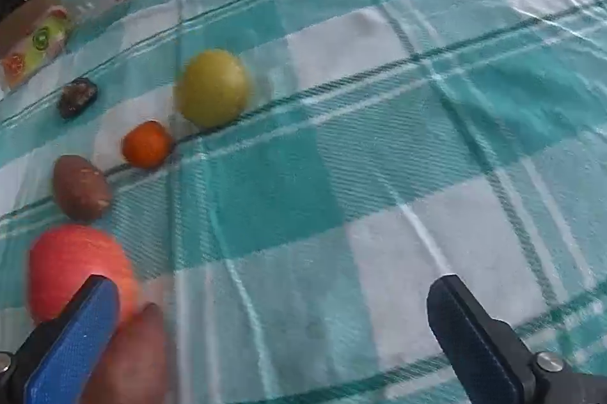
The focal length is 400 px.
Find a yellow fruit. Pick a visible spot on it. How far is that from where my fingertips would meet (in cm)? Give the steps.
Where the fingertips would meet: at (275, 277), depth ≈ 12.9 cm
Yellow fruit: at (213, 87), depth ≈ 23.5 cm
Ahead = object depth - fingertip depth = 23.5 - 12.9 = 10.6 cm
Right of the fingertips ≈ -3.6 cm
Down from the fingertips ≈ -8.6 cm
Total distance = √(ahead² + right² + down²) = √(10.6² + (-3.6)² + (-8.6)²) = 14.1 cm
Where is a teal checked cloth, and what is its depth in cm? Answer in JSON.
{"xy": [529, 99], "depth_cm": 18.9}
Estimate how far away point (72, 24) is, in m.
0.503
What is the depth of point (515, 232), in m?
0.154
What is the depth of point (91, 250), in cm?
17.3
